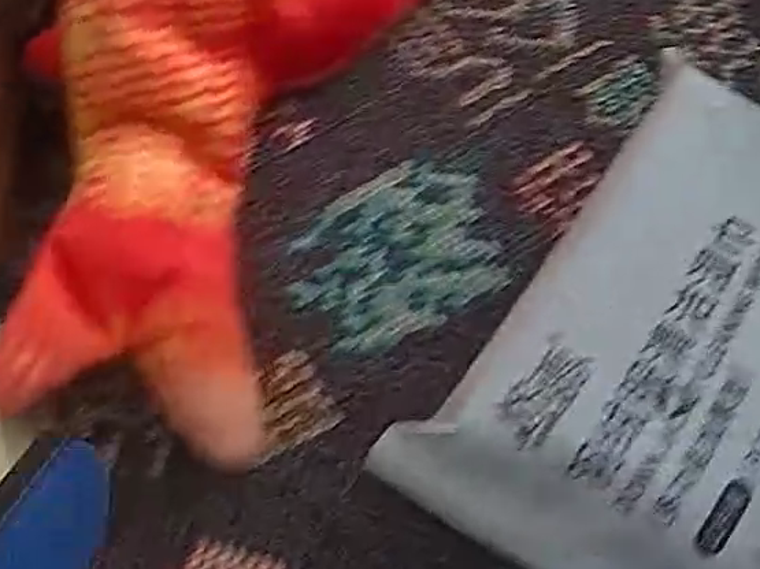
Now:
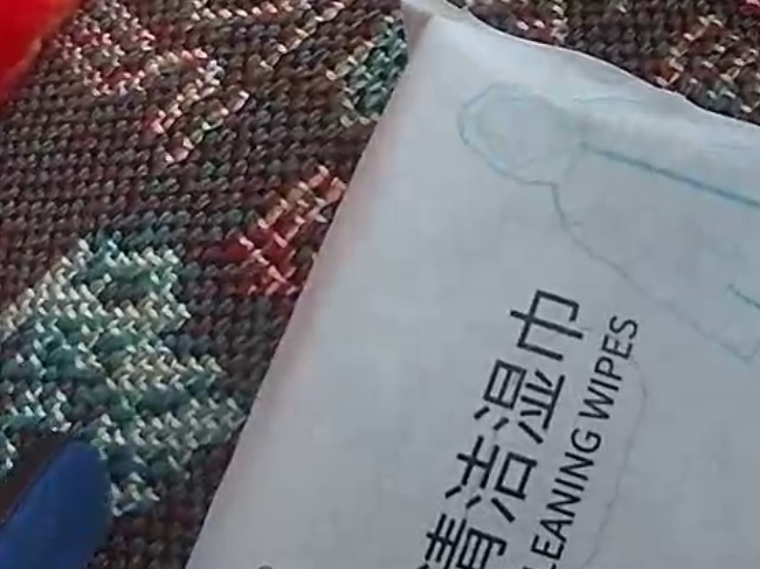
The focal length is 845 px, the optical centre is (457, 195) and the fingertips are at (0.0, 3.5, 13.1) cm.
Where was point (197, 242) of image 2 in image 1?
[489, 174]
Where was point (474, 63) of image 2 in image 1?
[702, 94]
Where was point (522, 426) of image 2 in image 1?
[712, 283]
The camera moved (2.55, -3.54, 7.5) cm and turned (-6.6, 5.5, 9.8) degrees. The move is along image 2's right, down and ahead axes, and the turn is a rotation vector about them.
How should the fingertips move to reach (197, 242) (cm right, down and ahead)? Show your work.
Same point in image 1: (489, 174)
Lens distortion: small
Corrected for the turn = (489, 174) rotated by (6.6, -5.5, -9.8) degrees = (396, 78)
Shift in x = 396 - 197 = 199 px
Pixels from centre = 396 - 457 = -61 px
Depth = (focal length * move right - pixels from centre * move ahead) / shift = (845 * 2.55 - (-61) * 7.5) / 199 = (2154.75 - (-457.5)) / 199 = 2612.25 / 199 = 13.1 cm
Right of the camera: about -4.2 cm
Down from the camera: about 0.8 cm
Offset = (right, down, depth) - fingertips = (-4.2, 0.8, 13.1) - (0.0, 3.5, 13.1) = (-4.2, -2.7, 0.0) cm
Would closing now pinch that exact spot? no
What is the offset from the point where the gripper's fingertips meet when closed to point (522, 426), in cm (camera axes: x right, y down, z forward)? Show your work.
Same point in image 1: (712, 283)
Lens distortion: small
Corrected for the turn = (712, 283) rotated by (6.6, -5.5, -9.8) degrees = (628, 148)
Shift in y = 148 - 426 = -278 px
Pixels from centre = 148 - 195 = -47 px
Depth = (focal length * move down - pixels from centre * move ahead) / shift = (845 * (-3.54) - (-47) * 7.5) / (-278) = (-2991.3 - (-352.5)) / (-278) = -2638.8 / (-278) = 9.5 cm
Right of the camera = (x - centre x) * depth / focal length = (522 - 457) * 9.5 / 845 = 0.7 cm
Down from the camera = (y - centre y) * depth / focal length = (426 - 195) * 9.5 / 845 = 2.6 cm
Offset = (right, down, depth) - fingertips = (0.7, 2.6, 9.5) - (0.0, 3.5, 13.1) = (0.7, -0.9, -3.6) cm
Would closing now pinch that exact spot? maybe
